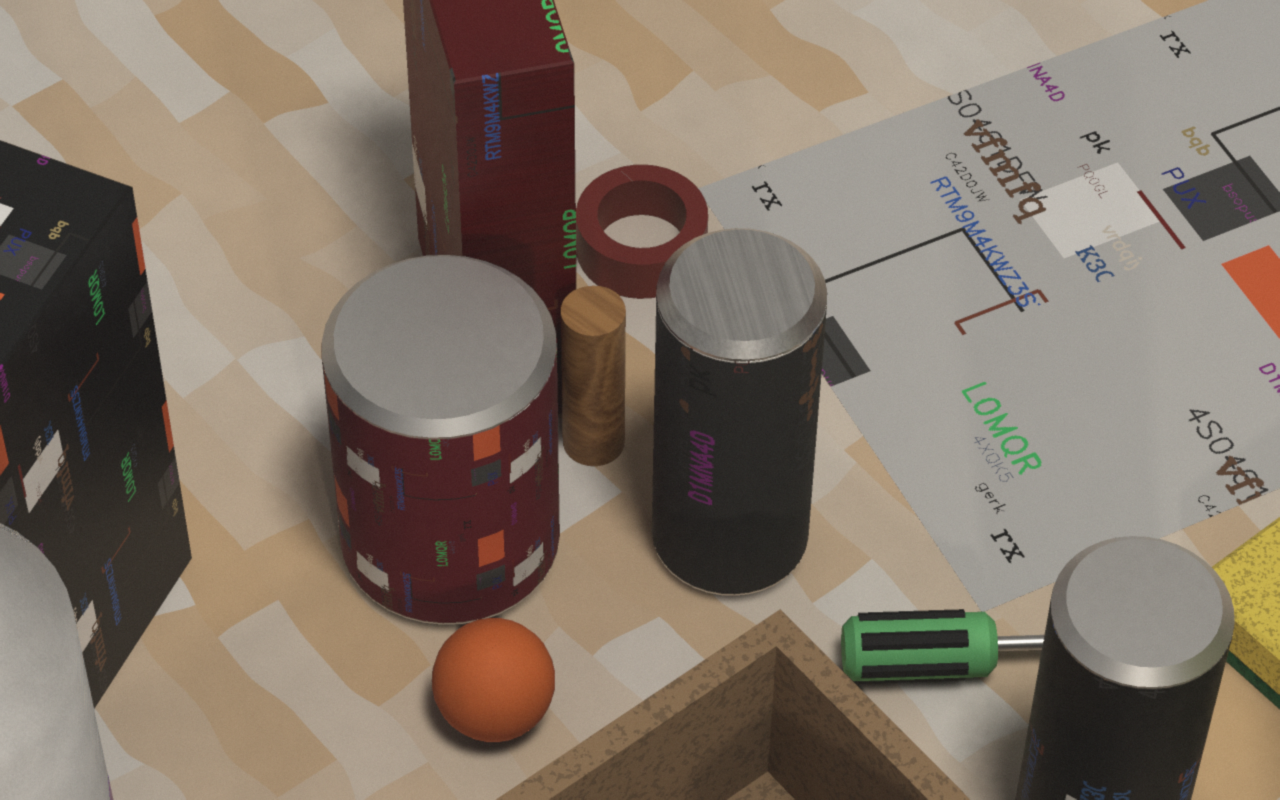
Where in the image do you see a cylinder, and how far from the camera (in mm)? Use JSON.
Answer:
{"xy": [593, 375], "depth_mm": 1160}

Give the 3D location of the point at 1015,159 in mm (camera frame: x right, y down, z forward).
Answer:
(139, -89, 1289)

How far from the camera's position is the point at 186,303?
4.078ft

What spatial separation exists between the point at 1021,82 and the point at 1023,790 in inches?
13.35

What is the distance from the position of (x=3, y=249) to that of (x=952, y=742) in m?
0.348

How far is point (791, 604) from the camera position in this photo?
1.165m

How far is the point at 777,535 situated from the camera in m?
1.142

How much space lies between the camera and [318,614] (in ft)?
3.807

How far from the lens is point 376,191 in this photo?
4.188ft

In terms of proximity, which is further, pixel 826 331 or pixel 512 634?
pixel 826 331

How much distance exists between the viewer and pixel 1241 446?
1207 mm

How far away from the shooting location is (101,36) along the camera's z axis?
1324 millimetres

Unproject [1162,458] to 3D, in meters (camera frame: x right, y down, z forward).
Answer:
(0.181, 0.020, 1.203)

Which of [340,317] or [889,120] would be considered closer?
[340,317]

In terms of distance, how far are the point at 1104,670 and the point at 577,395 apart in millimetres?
248

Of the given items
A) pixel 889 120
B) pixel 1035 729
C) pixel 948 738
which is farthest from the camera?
pixel 889 120

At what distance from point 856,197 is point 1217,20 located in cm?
16.9

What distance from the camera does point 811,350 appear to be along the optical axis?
107.6 cm
